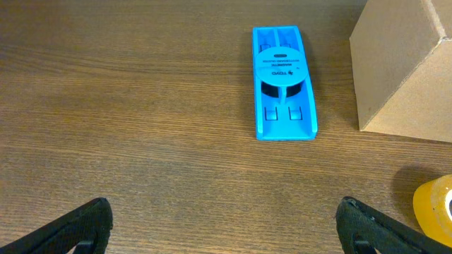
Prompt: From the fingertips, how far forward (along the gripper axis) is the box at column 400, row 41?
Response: That'd be 4.4 in.

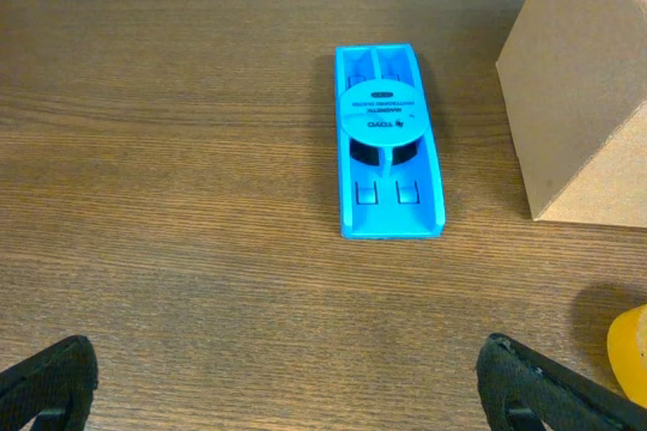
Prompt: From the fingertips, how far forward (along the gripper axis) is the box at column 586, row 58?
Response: That'd be 4.5 in.

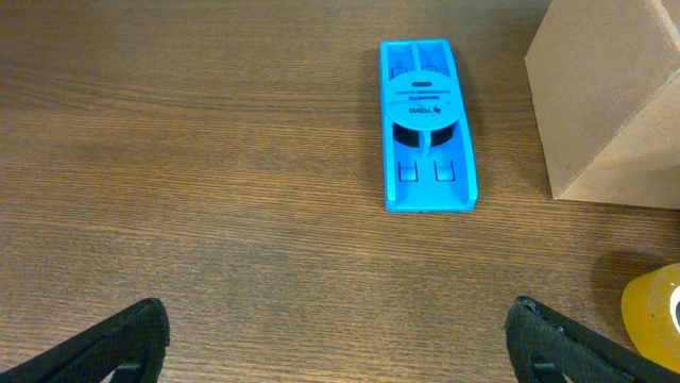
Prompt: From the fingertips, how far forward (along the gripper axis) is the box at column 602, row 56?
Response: That'd be 4.5 in.

